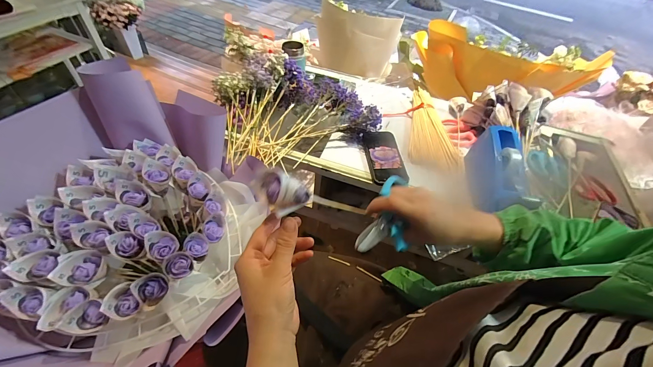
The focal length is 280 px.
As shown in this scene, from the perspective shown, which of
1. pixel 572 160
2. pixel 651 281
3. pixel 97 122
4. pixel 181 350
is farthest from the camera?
pixel 572 160

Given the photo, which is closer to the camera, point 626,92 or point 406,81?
point 406,81

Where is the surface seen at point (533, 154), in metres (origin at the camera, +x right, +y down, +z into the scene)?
(0.474, -0.067, 0.638)

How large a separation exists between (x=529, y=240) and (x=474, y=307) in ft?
0.557

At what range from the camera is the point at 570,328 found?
0.185 meters

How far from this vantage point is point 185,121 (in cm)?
58.3

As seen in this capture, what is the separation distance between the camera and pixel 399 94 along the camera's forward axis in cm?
80.8

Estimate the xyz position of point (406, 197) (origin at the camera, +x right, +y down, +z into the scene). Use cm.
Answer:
(9.5, 1.7, 33.3)

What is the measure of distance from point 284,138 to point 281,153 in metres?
0.037

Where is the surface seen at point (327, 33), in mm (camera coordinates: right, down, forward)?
(4, -646, 1196)

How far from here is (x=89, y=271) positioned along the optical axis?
1.233 feet

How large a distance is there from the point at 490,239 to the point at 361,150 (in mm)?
352

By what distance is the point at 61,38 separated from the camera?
1.182 metres

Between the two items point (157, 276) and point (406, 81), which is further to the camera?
point (406, 81)

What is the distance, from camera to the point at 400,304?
502mm

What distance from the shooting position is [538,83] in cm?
82.3

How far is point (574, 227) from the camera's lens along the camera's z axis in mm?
354

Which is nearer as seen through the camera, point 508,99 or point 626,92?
point 508,99

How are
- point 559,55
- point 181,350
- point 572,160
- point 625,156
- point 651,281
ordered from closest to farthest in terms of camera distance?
1. point 651,281
2. point 181,350
3. point 572,160
4. point 559,55
5. point 625,156

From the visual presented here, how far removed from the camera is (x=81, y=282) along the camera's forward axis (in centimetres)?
36.7

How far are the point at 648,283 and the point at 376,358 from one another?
196 mm

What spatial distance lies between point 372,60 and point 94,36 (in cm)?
123.2

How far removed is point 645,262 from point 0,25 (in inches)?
64.31
